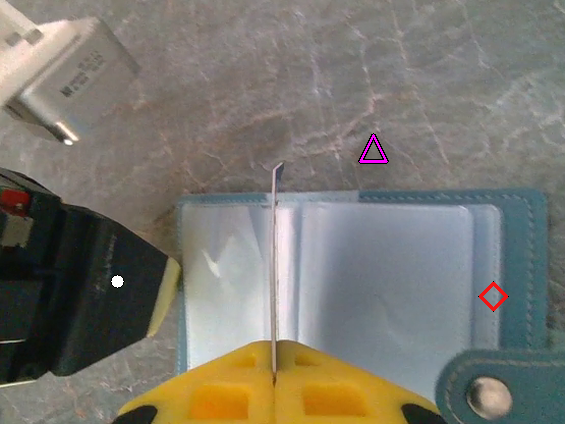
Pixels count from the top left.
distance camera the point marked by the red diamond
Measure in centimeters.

12.5 cm.

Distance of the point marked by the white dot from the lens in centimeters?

15.2 cm.

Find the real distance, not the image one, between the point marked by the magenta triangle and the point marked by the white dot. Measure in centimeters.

11.0 cm.

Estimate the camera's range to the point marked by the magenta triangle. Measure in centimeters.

14.8 cm.

